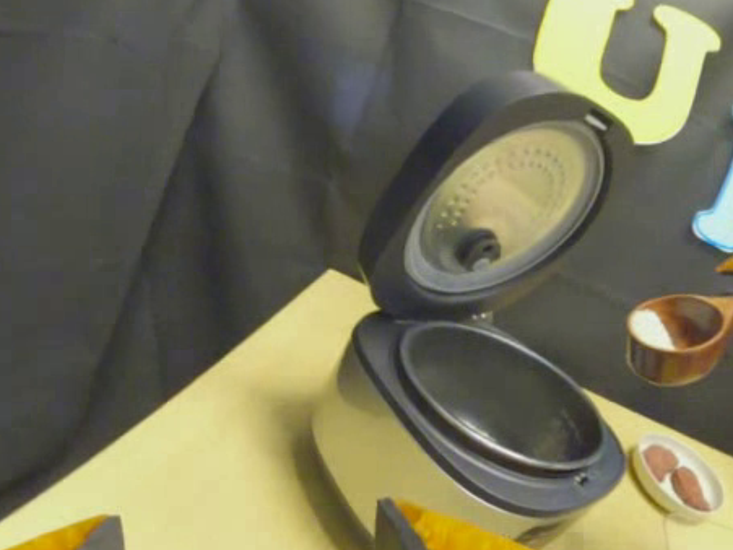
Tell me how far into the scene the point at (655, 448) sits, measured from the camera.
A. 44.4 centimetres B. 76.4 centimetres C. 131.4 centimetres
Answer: B
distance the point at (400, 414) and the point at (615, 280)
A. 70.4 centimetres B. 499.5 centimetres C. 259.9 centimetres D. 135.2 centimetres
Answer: A
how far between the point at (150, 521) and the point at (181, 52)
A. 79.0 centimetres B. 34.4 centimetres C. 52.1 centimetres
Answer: A
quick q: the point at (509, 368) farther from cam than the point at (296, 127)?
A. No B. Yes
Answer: A
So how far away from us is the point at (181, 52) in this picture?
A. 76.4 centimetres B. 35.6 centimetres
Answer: A
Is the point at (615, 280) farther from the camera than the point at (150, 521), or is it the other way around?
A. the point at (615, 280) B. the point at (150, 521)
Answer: A
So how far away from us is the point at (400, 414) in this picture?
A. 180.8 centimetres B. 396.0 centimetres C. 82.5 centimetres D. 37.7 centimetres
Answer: D
